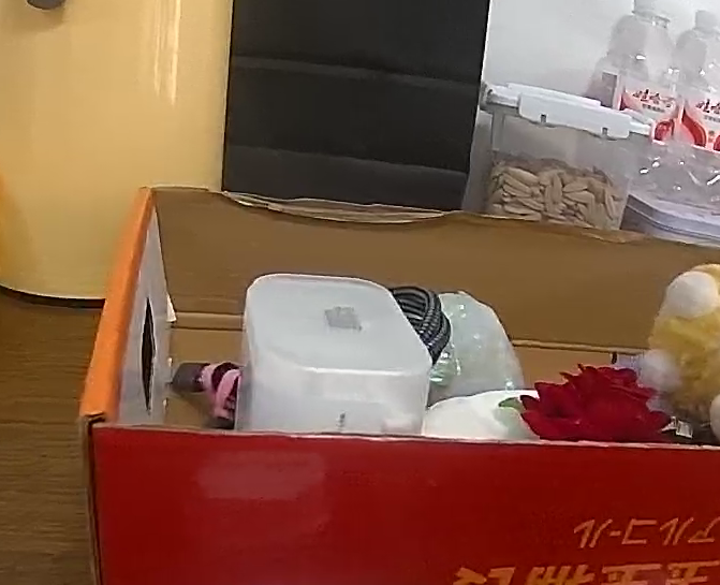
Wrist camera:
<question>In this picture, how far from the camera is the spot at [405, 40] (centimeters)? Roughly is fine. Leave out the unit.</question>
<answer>53</answer>
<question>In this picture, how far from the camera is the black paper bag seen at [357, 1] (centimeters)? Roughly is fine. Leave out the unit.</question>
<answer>52</answer>
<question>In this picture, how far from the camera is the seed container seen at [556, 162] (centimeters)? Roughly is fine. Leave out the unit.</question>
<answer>55</answer>
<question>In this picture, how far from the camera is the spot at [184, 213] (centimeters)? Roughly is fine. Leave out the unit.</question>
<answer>37</answer>
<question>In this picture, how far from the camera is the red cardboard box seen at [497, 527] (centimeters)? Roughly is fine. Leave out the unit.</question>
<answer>18</answer>
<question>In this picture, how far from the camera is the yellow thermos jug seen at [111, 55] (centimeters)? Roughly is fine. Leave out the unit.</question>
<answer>37</answer>
